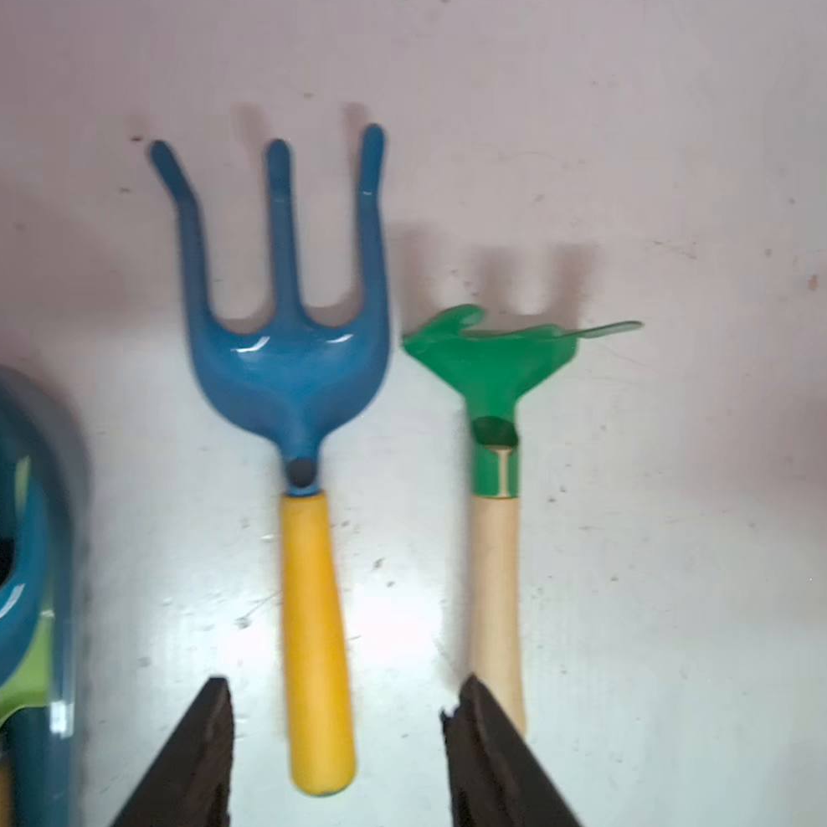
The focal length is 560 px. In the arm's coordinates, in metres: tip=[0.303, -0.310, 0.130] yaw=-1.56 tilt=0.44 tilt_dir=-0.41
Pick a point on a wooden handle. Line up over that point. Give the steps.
Wooden handle: pixel (312, 613)
Spot straight below the gripper: (282, 525)
Error right in the picture ≈ 0.011 m
Error up in the picture ≈ -0.029 m
Picture right, in the arm's axes = (cos(yaw), sin(yaw)) = (cos(-1.56), sin(-1.56)) = (0.011, -1.000)
Picture up, in the arm's axes = (-sin(yaw), cos(yaw)) = (1.000, 0.011)
Move = error right × picture right + error up × picture up = 0.011 × (0.011, -1.000) + (-0.029) × (1.000, 0.011) = (-0.029, -0.011) m
Target = tip + move = (0.303, -0.310) + (-0.029, -0.011) = (0.274, -0.321) m
Length of the move = √((-0.029)² + (-0.011)²) = 0.031 m
Lined up before moving (within 0.02 m)? 0.031 ≥ 0.02, so no
